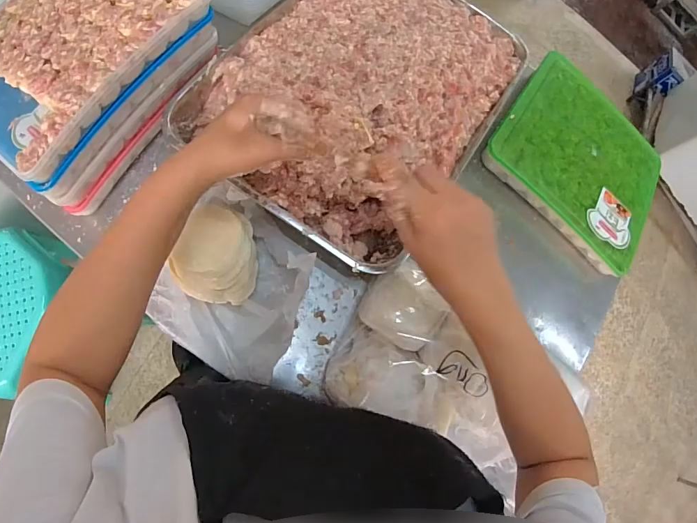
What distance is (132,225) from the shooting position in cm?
28.7

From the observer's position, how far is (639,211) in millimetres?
603

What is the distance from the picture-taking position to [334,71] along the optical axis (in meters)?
0.505

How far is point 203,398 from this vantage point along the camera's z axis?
25.9cm

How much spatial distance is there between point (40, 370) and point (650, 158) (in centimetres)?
90.6

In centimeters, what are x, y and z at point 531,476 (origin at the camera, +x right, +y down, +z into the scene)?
(17.9, 20.2, 34.9)

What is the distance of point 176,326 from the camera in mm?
482

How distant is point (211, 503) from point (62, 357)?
0.171 meters

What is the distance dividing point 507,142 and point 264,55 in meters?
0.354

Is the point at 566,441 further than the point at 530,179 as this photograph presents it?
No

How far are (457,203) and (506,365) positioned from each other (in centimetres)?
13.5

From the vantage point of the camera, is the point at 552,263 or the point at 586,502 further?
the point at 552,263

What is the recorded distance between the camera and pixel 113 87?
14.82 inches

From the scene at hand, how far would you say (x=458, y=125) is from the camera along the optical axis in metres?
0.517

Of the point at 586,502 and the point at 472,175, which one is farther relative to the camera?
the point at 472,175

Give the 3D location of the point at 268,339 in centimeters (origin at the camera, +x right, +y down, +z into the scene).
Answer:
(-9.4, 9.1, 49.0)

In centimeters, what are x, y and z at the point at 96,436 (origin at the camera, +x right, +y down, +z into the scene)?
(-17.1, 11.3, 23.4)

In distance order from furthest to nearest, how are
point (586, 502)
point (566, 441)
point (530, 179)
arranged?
point (530, 179) → point (566, 441) → point (586, 502)

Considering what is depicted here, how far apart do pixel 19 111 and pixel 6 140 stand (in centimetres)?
4.0

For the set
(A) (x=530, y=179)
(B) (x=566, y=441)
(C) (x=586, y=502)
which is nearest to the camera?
(C) (x=586, y=502)

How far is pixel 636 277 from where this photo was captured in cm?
156.1

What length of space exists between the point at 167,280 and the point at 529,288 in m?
0.478

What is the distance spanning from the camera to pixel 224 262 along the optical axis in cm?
44.6
